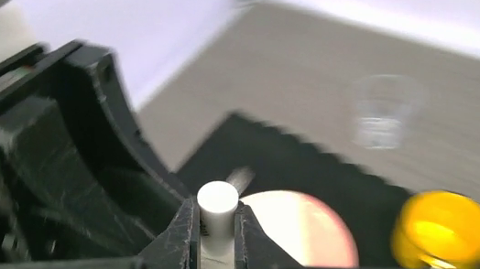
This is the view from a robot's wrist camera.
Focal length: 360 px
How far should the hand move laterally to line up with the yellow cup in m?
0.282m right
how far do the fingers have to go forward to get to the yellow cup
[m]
about 0.154m
